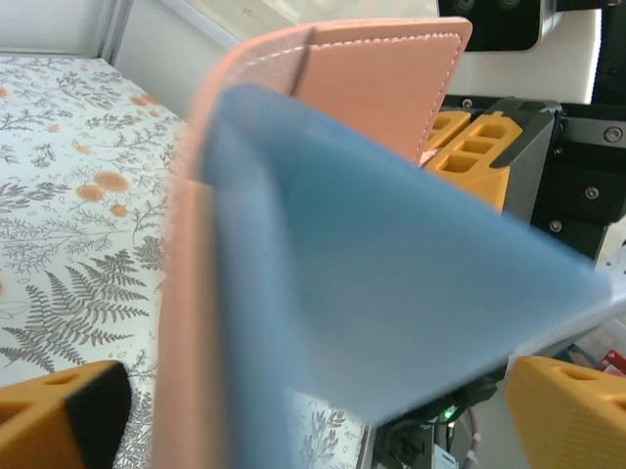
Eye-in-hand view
### In end-effector terms, how much left/right and up/down until the tool tip points at the leather at (377, 73)?
right 1.3 centimetres; up 6.8 centimetres

### how far forward along the tool axis is the leather at (377, 73) relative to the finger tips
2.0 centimetres

